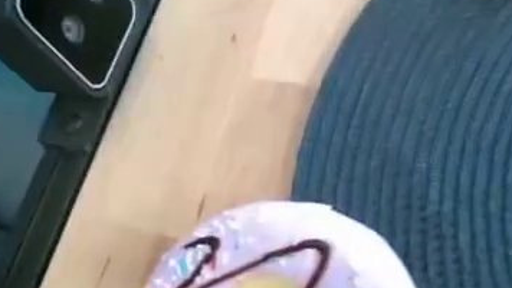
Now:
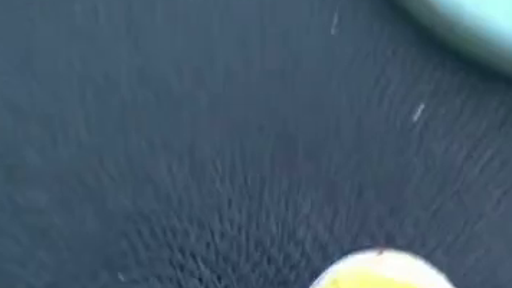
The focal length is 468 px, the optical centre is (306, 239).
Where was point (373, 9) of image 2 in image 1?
out of view
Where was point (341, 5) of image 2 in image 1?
out of view
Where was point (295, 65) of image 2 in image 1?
out of view
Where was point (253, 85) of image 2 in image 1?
out of view
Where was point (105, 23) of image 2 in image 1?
out of view
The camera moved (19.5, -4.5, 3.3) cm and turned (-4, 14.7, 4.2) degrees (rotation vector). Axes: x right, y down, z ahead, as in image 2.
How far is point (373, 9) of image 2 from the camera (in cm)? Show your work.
Match in image 1: out of view, so can't triangulate
Depth ≈ 16.3 cm
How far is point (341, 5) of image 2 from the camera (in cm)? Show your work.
Match in image 1: out of view, so can't triangulate
Depth ≈ 16.2 cm
